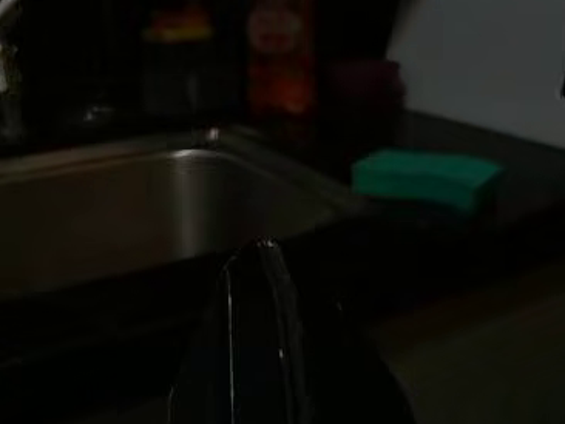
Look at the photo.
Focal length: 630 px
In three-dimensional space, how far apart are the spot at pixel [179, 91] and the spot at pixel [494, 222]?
19.4 inches
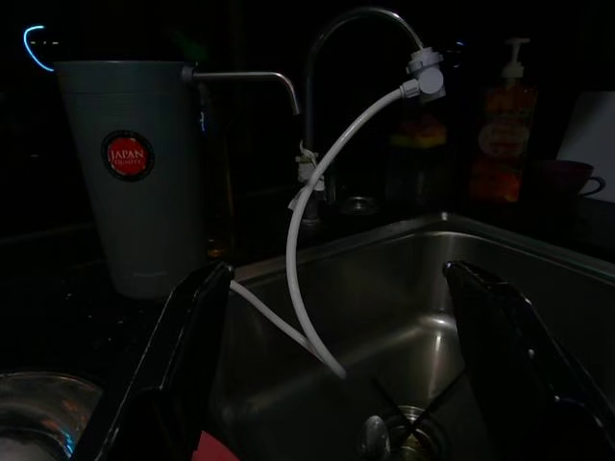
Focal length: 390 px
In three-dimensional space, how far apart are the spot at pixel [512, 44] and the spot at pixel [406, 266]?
16.0 inches
